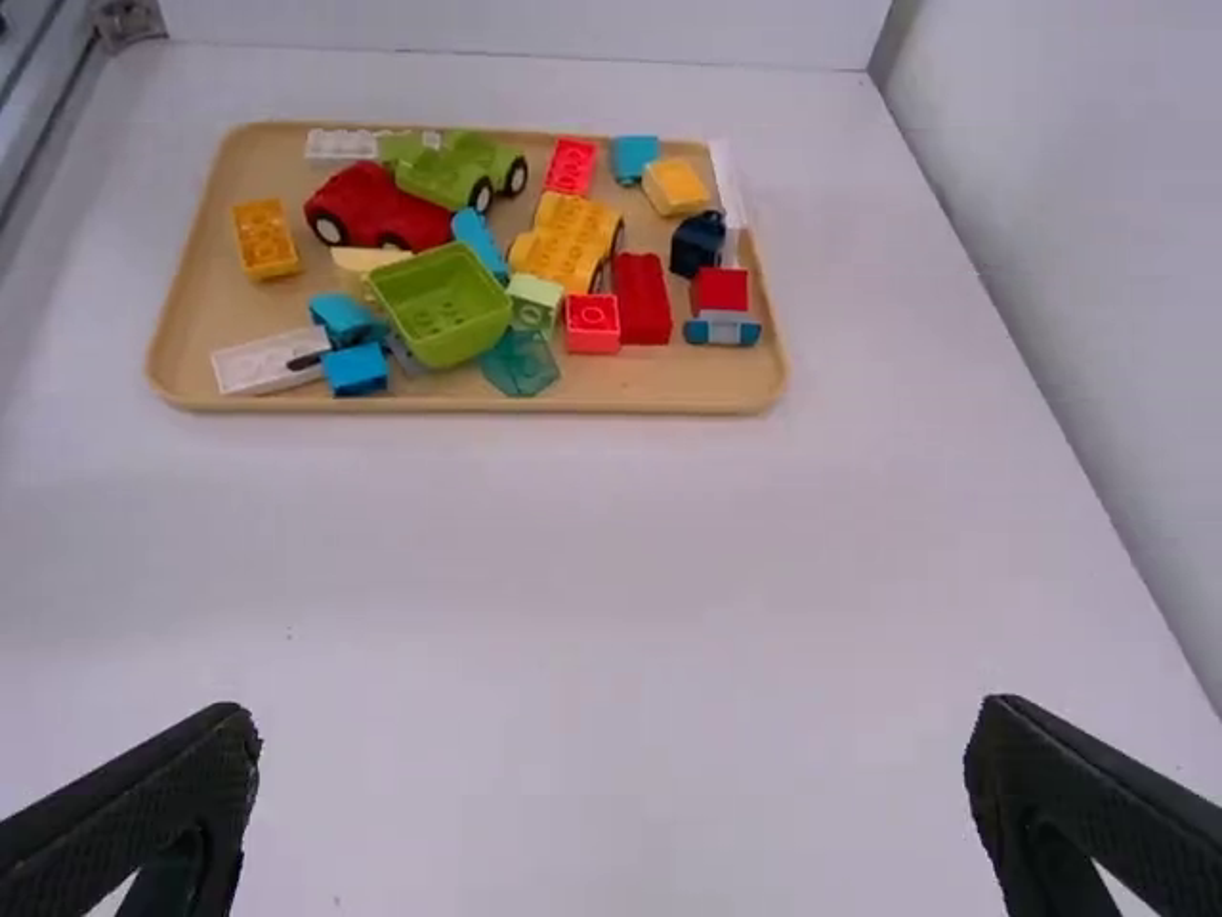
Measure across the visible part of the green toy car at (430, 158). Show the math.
Physical span ~ 10.0 cm
Endpoints: (381, 139), (518, 192)
Span in pixels = sqrt((518 - 381)**2 + (192 - 139)**2) = 147 px
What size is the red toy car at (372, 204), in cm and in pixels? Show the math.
Physical span ~ 8.9 cm
Endpoints: (306, 200), (447, 210)
Span in pixels = sqrt((447 - 306)**2 + (210 - 200)**2) = 141 px
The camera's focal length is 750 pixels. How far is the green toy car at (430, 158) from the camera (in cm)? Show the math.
Distance from the camera = focal length * physical span / span in pixels = 750 * 10.0 / 147 = 51.0 cm
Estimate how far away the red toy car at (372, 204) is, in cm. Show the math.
Distance from the camera = focal length * physical span / span in pixels = 750 * 8.9 / 141 = 47.3 cm
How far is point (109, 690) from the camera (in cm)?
33.5
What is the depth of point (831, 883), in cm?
32.4
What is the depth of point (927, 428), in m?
0.477
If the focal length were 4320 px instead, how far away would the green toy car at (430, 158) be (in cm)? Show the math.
Distance from the camera = focal length * physical span / span in pixels = 4320 * 10.0 / 147 = 293.9 cm
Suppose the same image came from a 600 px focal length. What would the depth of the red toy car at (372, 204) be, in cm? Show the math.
Distance from the camera = focal length * physical span / span in pixels = 600 * 8.9 / 141 = 37.9 cm
